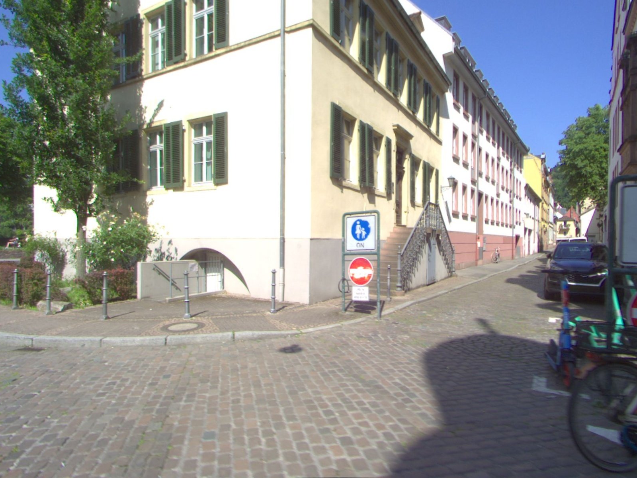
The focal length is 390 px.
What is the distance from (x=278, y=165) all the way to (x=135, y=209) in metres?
5.85

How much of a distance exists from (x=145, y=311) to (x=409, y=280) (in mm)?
7234

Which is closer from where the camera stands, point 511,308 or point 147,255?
point 511,308

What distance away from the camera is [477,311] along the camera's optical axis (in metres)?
8.86

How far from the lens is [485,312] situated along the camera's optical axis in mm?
8809

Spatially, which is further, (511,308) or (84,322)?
(511,308)

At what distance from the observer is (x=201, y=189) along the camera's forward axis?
11.3 meters

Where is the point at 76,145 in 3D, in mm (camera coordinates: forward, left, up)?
(10974, 6531, 2426)

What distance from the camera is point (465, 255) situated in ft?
76.2

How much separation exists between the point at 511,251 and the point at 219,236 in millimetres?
32543

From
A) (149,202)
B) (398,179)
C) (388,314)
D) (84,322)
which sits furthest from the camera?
(398,179)

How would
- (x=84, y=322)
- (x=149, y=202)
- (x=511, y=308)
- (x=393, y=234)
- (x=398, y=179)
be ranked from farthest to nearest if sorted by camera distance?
(x=398, y=179) → (x=393, y=234) → (x=149, y=202) → (x=511, y=308) → (x=84, y=322)

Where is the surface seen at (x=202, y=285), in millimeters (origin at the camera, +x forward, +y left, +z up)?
(11952, 3484, -1345)

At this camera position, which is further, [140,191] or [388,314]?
[140,191]

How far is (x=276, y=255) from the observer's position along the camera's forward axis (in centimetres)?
983

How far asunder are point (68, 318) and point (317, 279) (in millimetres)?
5167

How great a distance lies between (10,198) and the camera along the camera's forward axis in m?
39.6

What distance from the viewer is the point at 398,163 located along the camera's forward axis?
50.2 feet

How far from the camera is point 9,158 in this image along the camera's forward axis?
3830 centimetres

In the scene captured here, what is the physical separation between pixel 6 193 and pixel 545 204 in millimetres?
75753

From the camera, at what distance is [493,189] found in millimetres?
29536

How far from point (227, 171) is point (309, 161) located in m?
2.58

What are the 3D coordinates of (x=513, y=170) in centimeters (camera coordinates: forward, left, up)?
(3629, -1856, 623)
